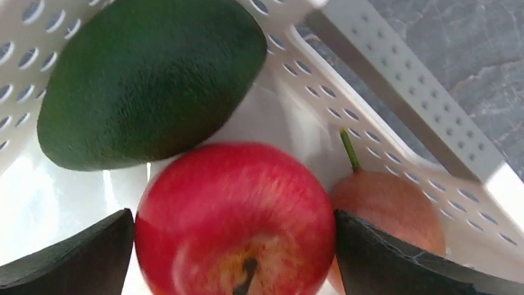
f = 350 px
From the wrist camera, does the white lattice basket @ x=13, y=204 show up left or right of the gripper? Left, that's it.
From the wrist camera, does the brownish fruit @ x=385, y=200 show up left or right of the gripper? Right, that's it.
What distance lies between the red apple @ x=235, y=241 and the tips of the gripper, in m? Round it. Something like 0.03 m.
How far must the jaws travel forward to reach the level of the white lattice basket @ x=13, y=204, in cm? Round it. 2 cm ahead.
